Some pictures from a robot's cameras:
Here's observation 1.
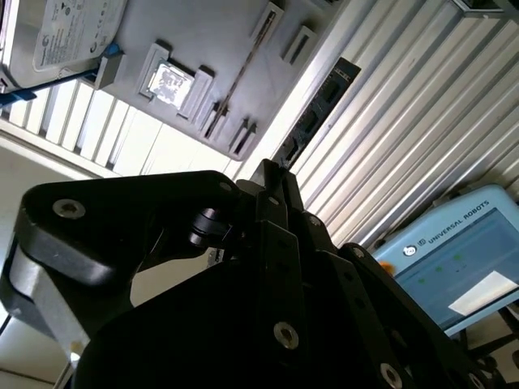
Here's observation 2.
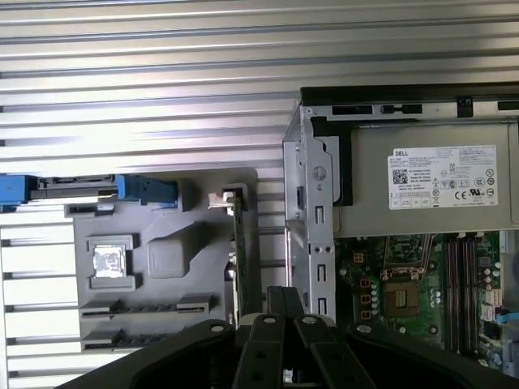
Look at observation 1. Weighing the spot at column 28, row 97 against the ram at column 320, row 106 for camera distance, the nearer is the ram at column 320, row 106.
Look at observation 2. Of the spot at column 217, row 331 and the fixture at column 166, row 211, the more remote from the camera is the fixture at column 166, row 211.
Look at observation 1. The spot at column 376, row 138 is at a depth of 0.37 metres.
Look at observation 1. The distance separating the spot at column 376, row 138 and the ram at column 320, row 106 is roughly 0.25 metres.
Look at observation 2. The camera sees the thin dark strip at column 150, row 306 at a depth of 0.37 metres.
